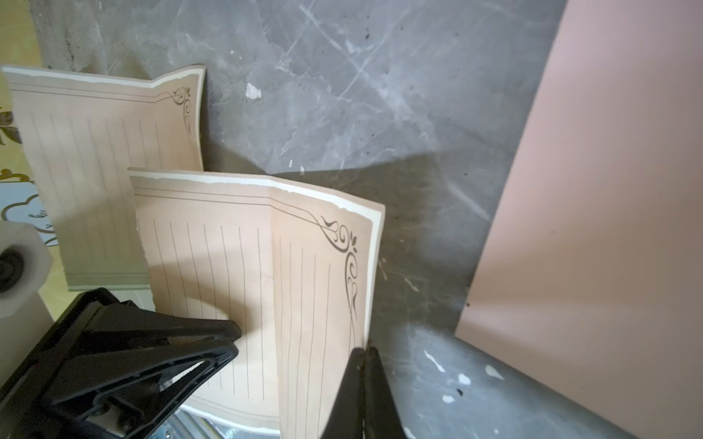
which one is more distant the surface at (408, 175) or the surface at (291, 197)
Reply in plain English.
The surface at (291, 197) is the farther one.

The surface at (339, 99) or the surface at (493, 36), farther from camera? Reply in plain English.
My answer is the surface at (339, 99).

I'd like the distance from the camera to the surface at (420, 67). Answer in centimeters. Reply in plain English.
Close to 9.7 cm.

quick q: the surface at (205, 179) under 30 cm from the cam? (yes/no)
yes

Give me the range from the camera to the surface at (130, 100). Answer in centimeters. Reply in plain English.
Estimated at 21.4 cm.

